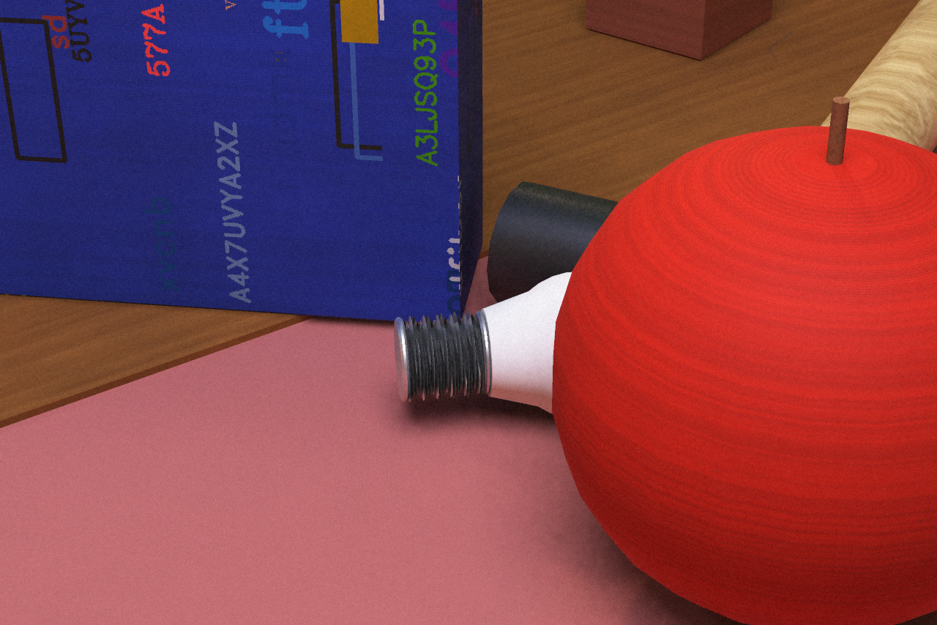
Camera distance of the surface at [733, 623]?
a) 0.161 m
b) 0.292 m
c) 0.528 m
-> b)
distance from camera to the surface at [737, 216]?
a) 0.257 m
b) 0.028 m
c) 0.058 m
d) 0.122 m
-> a)
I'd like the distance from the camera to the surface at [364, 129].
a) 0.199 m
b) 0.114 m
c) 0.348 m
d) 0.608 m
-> c)
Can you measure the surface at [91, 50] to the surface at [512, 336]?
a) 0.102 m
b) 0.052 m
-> a)
